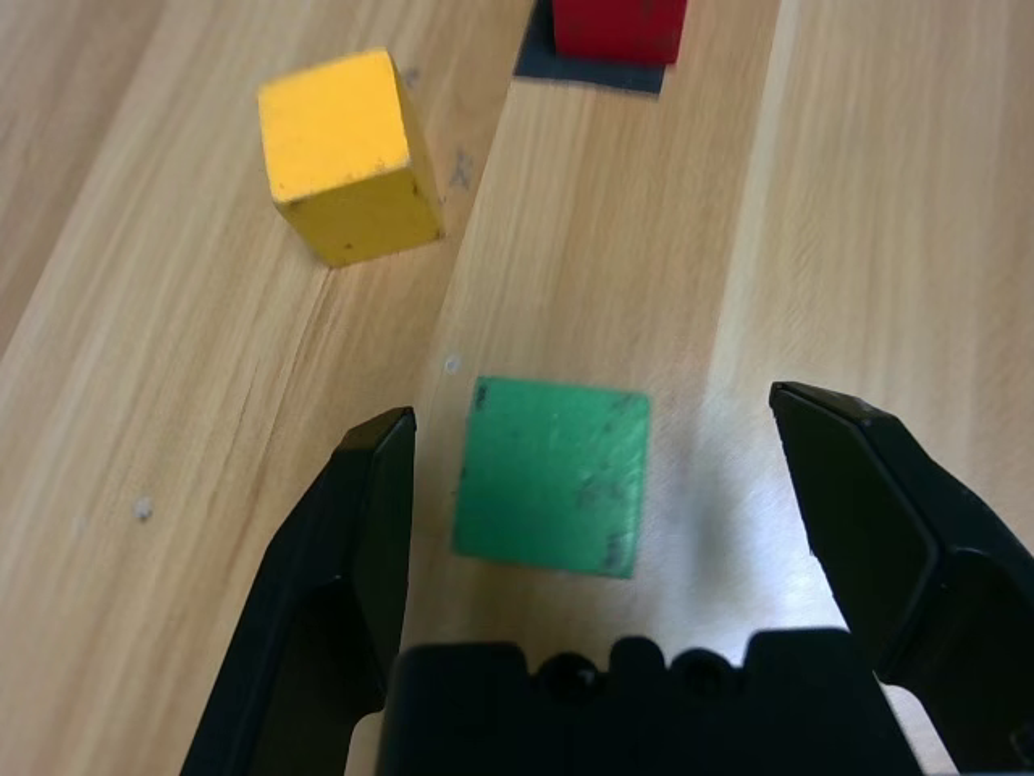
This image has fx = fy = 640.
Operator: If a laser pointer held at the red block at (x=626, y=31) put its dot on the yellow block at (x=349, y=170), in which direction across the image was it shining, right or left?
Robot: Left
Operator: To move the yellow block at (x=349, y=170) onto the spot of the red block at (x=626, y=31) by the shortest path, which way does it go in the image, right or left?
Robot: Right
Operator: Which side of the photo, bottom or top, should a crop start from so that the green block at (x=554, y=456) disappears before the yellow block at (x=349, y=170)?
Robot: Bottom
